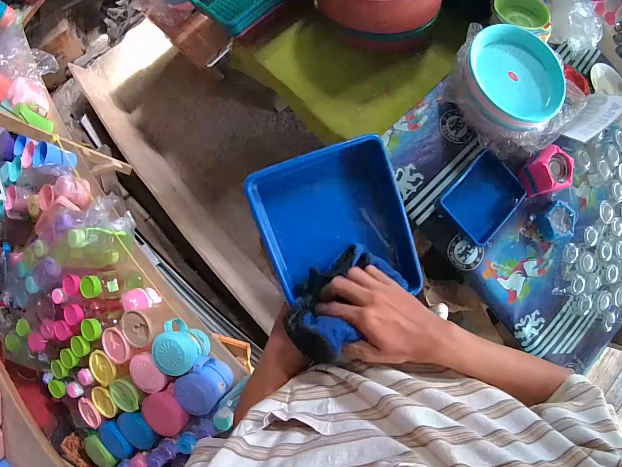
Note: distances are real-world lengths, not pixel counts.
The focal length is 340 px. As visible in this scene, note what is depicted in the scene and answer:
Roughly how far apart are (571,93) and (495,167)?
378mm

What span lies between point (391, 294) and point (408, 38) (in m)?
0.960

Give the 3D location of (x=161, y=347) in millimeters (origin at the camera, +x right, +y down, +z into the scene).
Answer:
(-339, 264, 692)

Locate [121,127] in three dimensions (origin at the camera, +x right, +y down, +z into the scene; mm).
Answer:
(-981, -528, 1499)

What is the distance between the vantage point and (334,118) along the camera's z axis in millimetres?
987

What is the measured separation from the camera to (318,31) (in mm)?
1012

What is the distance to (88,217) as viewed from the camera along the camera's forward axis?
705mm

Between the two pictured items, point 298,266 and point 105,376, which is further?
point 105,376

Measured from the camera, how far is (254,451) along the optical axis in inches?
11.65

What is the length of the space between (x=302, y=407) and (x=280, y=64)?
98.3 centimetres

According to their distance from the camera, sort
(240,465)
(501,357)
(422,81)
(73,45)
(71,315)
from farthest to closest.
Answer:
(73,45) → (422,81) → (71,315) → (501,357) → (240,465)

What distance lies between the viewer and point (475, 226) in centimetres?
85.7

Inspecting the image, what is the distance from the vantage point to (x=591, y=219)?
0.875 meters

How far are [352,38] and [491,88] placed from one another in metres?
0.501

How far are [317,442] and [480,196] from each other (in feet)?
2.628

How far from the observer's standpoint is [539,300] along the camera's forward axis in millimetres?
869

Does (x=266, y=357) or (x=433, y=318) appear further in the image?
(x=266, y=357)

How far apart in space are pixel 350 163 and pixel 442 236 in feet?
2.121

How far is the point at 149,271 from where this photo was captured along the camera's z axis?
0.873 meters

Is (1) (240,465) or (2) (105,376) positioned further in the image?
(2) (105,376)

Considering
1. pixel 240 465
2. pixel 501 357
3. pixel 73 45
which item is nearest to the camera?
pixel 240 465

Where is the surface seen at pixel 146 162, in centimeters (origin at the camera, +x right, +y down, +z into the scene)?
(-78.4, -32.5, 146.3)

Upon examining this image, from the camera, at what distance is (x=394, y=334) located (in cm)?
36.1
